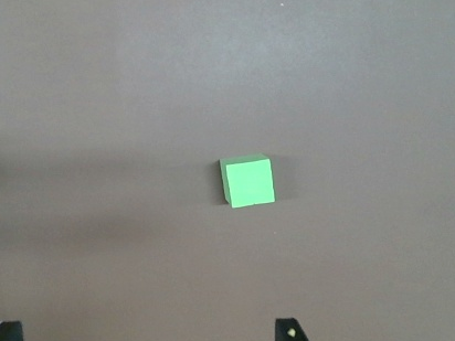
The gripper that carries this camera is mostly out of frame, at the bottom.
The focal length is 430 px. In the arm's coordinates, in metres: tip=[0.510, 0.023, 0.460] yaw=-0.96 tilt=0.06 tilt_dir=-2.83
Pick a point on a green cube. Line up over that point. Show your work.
Green cube: at (246, 176)
Spot straight below the gripper: (173, 156)
Offset right in the picture: about 0.097 m
Offset up in the picture: about -0.019 m
Picture right, in the arm's axes = (cos(yaw), sin(yaw)) = (cos(-0.96), sin(-0.96)) = (0.574, -0.819)
Picture up, in the arm's axes = (-sin(yaw), cos(yaw)) = (0.819, 0.574)
Move = offset right * picture right + offset up * picture up = 0.097 * (0.574, -0.819) + (-0.019) * (0.819, 0.574) = (0.040, -0.090) m
Target = tip + move = (0.510, 0.023) + (0.040, -0.090) = (0.550, -0.067) m
Distance to move = sqrt(0.040^2 + (-0.090)^2) = 0.098 m
Lined up already (within 0.02 m)? 0.098 >= 0.02, so no
